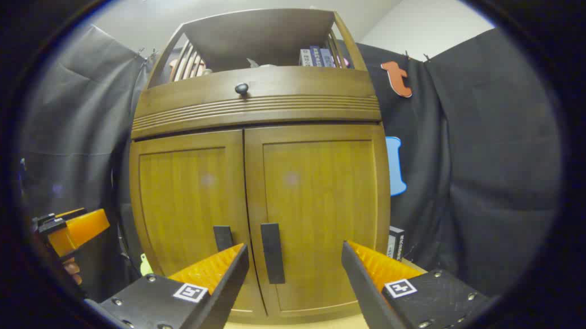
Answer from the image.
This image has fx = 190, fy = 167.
farther from viewpoint the small box at pixel 395,242 vs point 267,303 - the small box at pixel 395,242
depth at point 280,198 - 0.35 meters
the dark knob at pixel 241,88 vs point 390,152 closest - the dark knob at pixel 241,88
viewer distance to point 196,120 - 0.36 meters
depth reading for point 245,117 - 0.36 meters
farther from camera (point 163,223 vs point 205,285) - point 163,223
